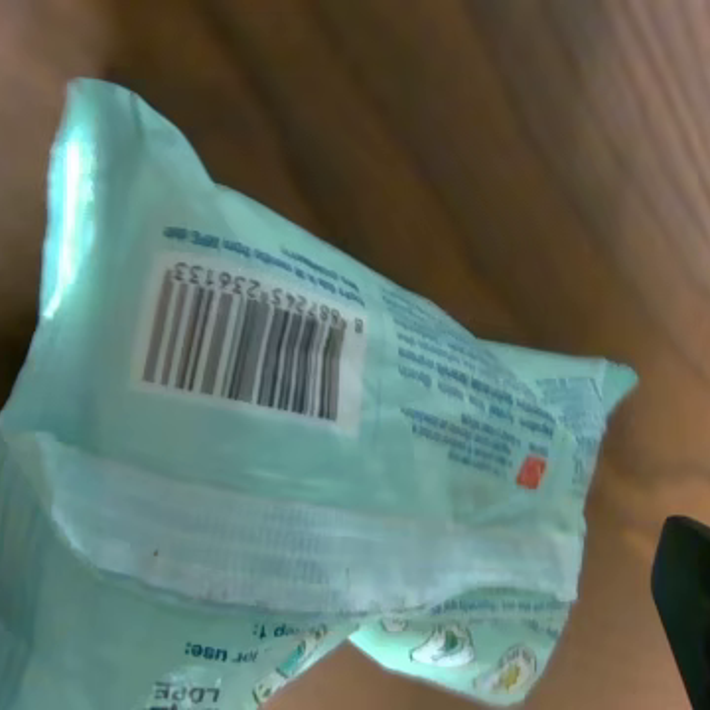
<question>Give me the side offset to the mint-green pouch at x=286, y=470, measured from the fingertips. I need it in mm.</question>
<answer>left 3 mm</answer>
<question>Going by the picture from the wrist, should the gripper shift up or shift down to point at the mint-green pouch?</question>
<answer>up</answer>
